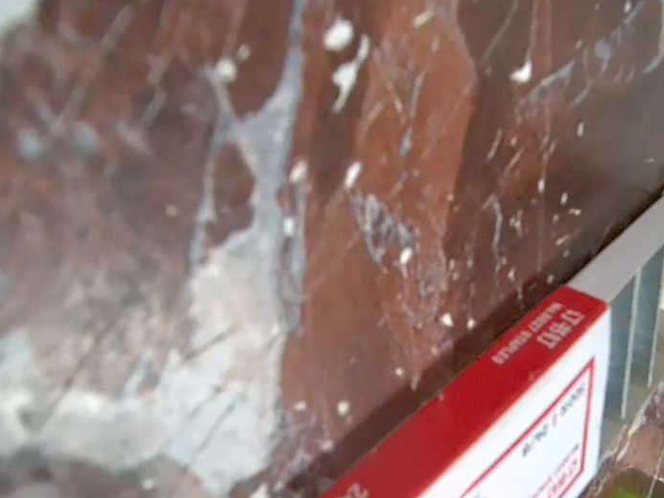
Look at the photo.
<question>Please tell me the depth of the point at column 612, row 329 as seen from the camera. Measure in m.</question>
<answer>0.111 meters</answer>
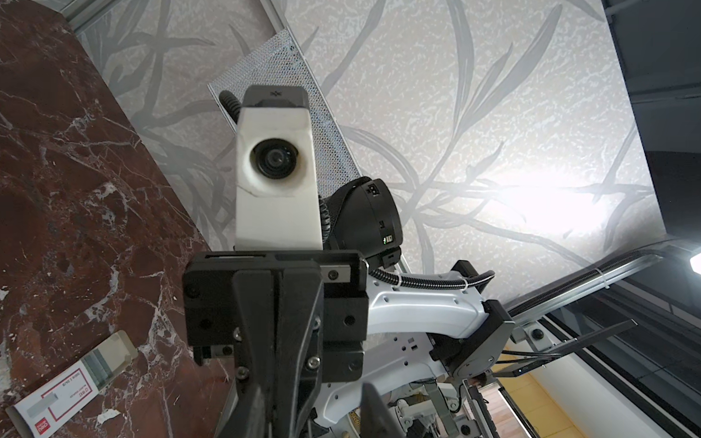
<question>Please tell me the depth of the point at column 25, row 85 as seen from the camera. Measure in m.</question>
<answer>0.388 meters</answer>
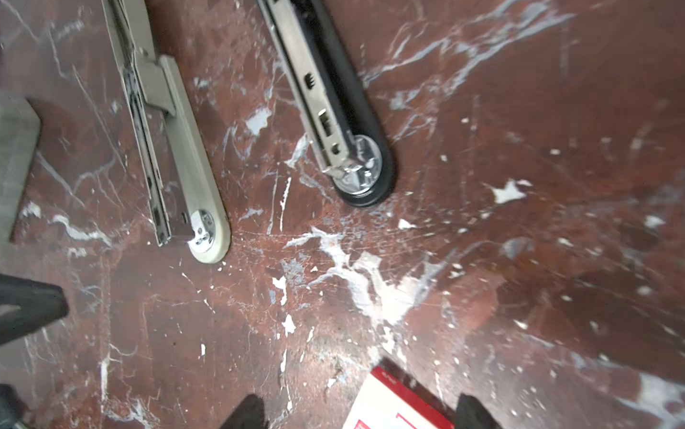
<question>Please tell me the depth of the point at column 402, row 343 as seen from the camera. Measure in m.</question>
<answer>0.165 meters</answer>
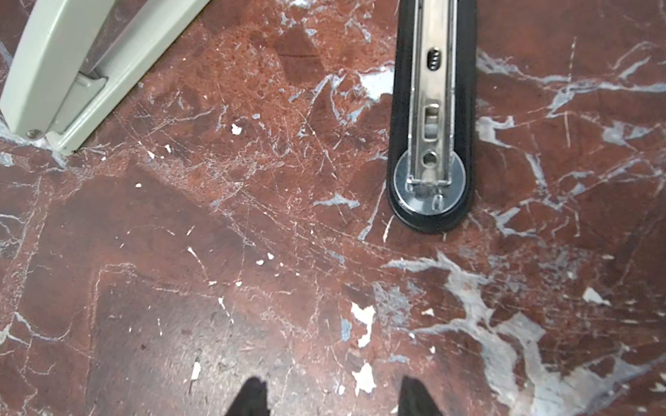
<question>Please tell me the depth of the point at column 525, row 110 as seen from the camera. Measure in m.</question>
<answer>0.163 meters</answer>
